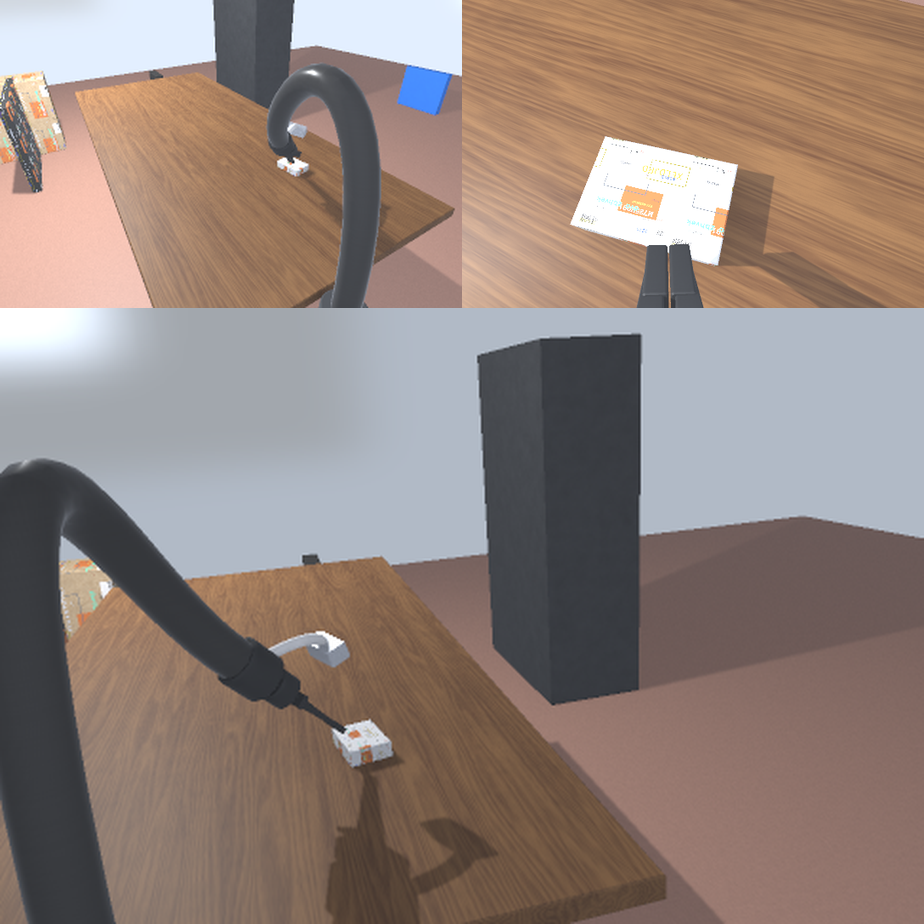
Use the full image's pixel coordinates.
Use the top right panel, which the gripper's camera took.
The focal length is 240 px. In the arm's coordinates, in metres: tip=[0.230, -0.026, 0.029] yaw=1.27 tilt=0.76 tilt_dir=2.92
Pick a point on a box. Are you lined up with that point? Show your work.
Box: pixel (657, 198)
Going straight down, the gripper lands at: (673, 257)
Offset right in the image ≈ -0.006 m
Offset up in the image ≈ 0.030 m
Image right, in the arm's axes = (cos(yaw), sin(yaw)) = (cos(1.27), sin(1.27)) = (0.296, 0.955)
Image up, in the arm's axes = (-sin(yaw), cos(yaw)) = (-0.955, 0.296)
Move = offset right * image right + offset up * image up = -0.006 * (0.296, 0.955) + 0.030 * (-0.955, 0.296) = (-0.030, 0.003) m
Target = tip + move = (0.230, -0.026) + (-0.030, 0.003) = (0.200, -0.023) m
Distance to move = sqrt((-0.030)^2 + 0.003^2) = 0.030 m
Lined up (within 0.02 m)? 0.030 >= 0.02, so no
